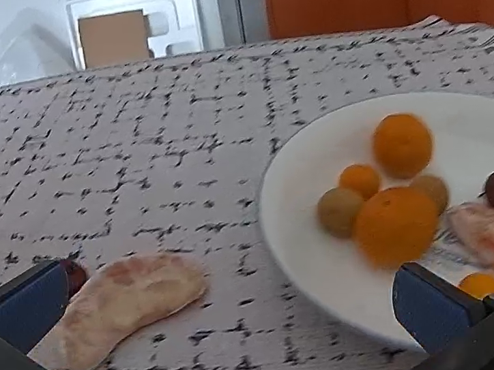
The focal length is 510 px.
### Measure the width of the orange at (396, 221) from the image. Measure in centimeters. Leave out the unit.
4.3

